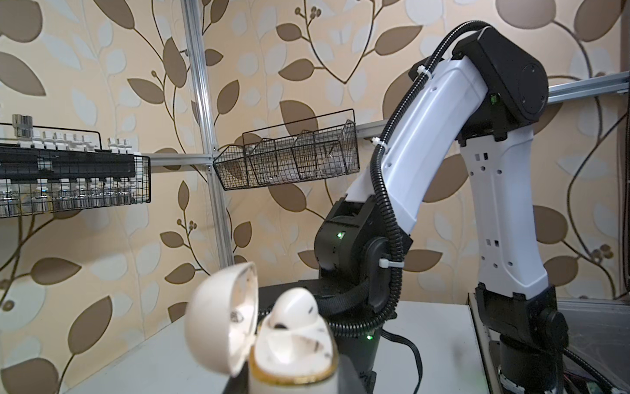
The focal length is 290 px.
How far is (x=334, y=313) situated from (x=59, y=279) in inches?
24.03

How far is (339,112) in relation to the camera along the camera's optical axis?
2.626ft

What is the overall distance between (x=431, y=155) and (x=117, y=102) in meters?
0.741

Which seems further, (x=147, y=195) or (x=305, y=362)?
(x=147, y=195)

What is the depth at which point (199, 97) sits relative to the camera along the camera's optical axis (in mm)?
942

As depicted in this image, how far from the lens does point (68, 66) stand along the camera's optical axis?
59.7 centimetres

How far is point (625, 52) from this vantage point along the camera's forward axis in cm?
59.1

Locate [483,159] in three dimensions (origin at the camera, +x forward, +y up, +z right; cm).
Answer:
(37.0, 4.2, 20.3)

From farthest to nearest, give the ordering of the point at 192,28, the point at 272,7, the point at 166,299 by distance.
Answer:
the point at 192,28 > the point at 272,7 > the point at 166,299

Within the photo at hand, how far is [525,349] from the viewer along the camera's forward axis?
0.392 meters

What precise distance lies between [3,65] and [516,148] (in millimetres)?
826

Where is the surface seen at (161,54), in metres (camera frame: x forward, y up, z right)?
(0.833, 0.389, -0.452)

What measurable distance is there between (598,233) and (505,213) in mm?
452

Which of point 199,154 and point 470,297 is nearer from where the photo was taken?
point 470,297

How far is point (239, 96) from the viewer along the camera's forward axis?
0.918 meters

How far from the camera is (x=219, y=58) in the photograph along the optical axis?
0.935 metres

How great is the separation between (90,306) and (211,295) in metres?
0.720

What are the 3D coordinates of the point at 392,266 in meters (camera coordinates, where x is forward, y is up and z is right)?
(0.248, -0.055, 0.065)

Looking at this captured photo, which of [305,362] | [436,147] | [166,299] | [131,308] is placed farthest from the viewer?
[166,299]

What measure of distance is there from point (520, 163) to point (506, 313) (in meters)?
0.178

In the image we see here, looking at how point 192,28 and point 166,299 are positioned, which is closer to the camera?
point 166,299

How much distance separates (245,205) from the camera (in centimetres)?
95.7

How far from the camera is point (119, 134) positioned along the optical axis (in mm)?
688
